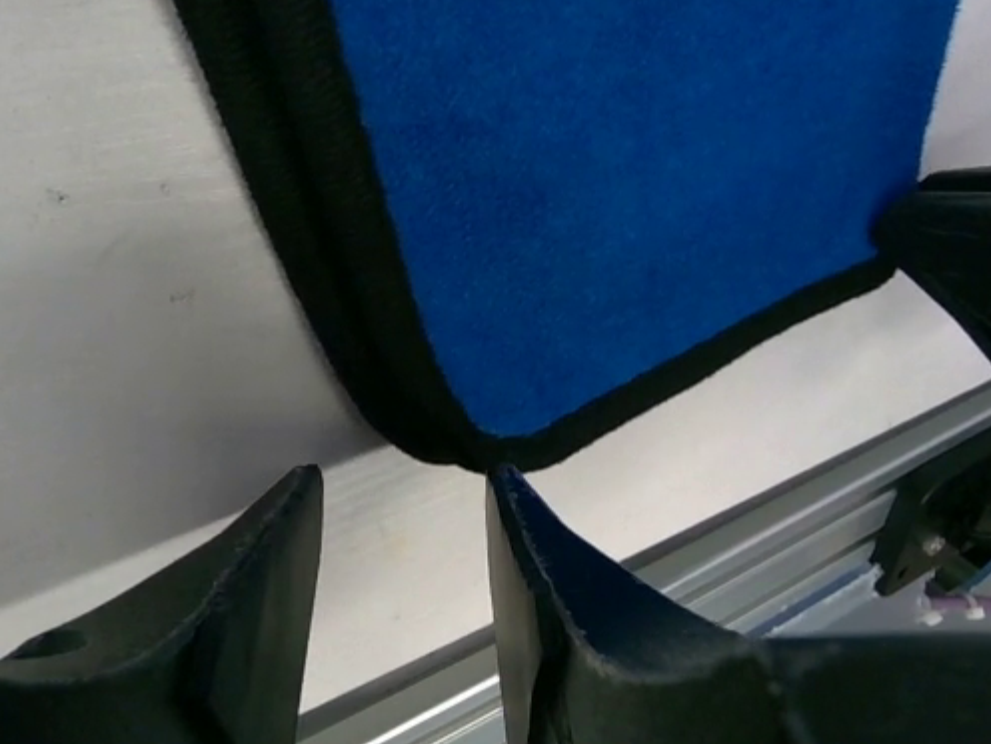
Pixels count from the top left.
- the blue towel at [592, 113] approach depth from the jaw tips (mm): 39
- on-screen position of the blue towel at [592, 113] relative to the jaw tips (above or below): above
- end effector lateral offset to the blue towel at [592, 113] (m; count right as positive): +0.033
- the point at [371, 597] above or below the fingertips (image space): below
